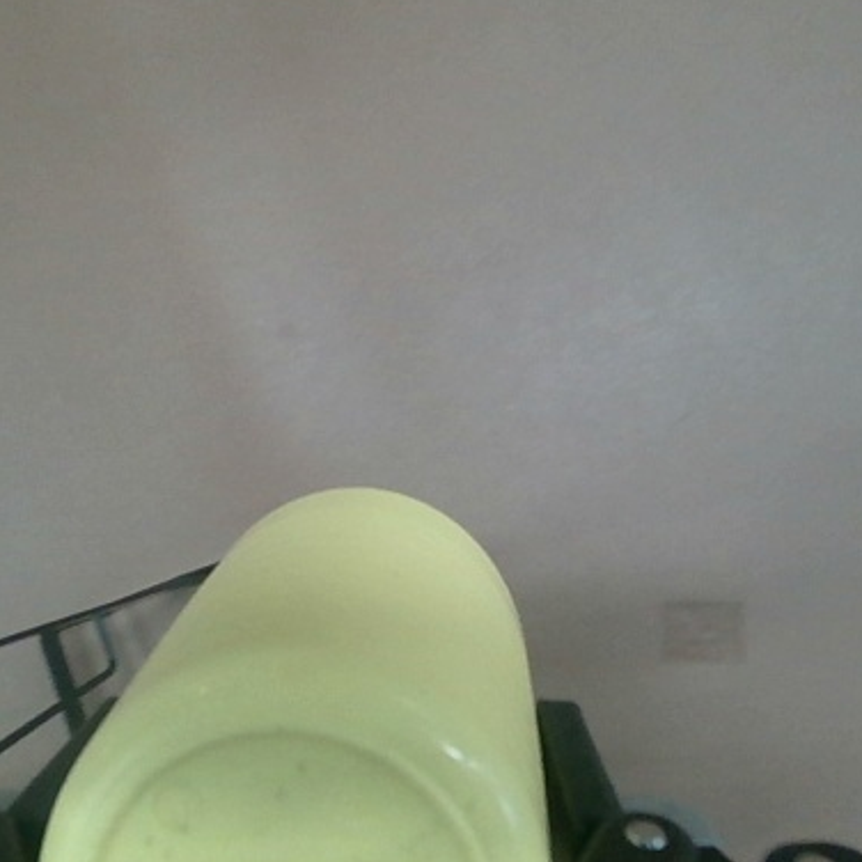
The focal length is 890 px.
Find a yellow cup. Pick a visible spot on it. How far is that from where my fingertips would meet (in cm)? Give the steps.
Where the fingertips would meet: pixel (346, 736), depth: about 16.4 cm
Yellow cup: pixel (310, 787), depth: about 9.8 cm
Forward = object depth - fingertip depth = 9.8 - 16.4 = -6.6 cm
Right of the fingertips: about 0.0 cm
Down from the fingertips: about -1.9 cm
Total distance = sqrt(forward^2 + right^2 + down^2) = sqrt((-6.6)^2 + 0.0^2 + (-1.9)^2) = 6.9 cm
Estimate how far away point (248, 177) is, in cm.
37.3
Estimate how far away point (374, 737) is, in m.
0.097
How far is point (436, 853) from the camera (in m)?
0.097
